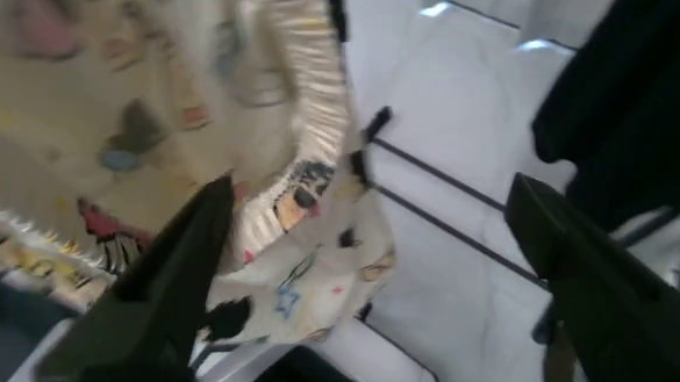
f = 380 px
Which one is less deep in the scene, the spot at (559,152) or the spot at (521,88)?
The spot at (559,152) sits closer.
What's the range from the camera to the spot at (584,2)?
Looks like 118.6 centimeters.
Which would the camera see as farther away: the spot at (430,142) or the spot at (493,344)?
The farther one is the spot at (430,142).
Say which is nearer to the lens: the spot at (450,112) or the spot at (618,192).
That's the spot at (618,192).
